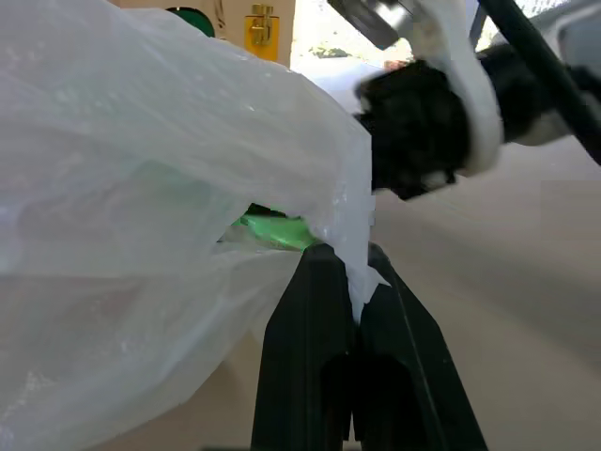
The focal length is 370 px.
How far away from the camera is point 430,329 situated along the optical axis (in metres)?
0.064

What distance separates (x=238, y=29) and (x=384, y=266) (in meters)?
0.408

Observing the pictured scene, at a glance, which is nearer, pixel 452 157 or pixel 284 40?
pixel 452 157

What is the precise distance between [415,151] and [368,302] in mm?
104

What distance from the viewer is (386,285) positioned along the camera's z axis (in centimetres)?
7.0

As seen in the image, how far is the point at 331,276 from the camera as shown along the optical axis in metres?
0.071

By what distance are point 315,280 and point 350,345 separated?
0.56 inches

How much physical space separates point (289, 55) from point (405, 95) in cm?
36.4

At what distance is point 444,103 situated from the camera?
0.464ft

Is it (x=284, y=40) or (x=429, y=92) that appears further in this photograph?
(x=284, y=40)

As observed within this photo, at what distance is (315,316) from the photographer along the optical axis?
0.064 meters

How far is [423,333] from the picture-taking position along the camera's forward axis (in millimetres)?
63

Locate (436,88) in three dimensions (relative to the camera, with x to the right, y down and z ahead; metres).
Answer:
(0.052, -0.053, 0.141)

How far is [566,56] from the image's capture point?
0.145 meters

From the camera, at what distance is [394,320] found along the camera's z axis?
2.52 inches

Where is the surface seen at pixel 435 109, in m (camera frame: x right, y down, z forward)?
(0.052, -0.045, 0.143)

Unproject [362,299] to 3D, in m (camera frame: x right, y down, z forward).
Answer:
(0.011, 0.013, 0.068)

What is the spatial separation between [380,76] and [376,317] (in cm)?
11.8

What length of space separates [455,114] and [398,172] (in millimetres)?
34

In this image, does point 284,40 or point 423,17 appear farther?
point 284,40

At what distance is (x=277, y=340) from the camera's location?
0.204 feet
